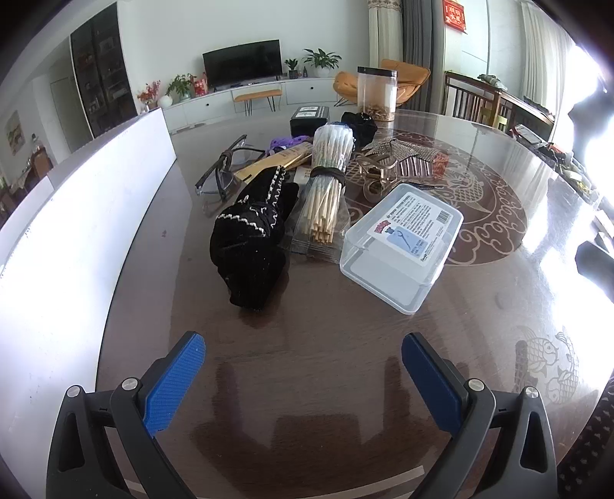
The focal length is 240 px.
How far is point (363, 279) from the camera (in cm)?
14.5
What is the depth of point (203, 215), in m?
0.214
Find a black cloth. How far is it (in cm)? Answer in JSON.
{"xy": [246, 253], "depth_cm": 13.2}
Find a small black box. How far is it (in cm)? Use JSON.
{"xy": [307, 118], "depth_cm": 30.7}
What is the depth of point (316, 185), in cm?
17.1
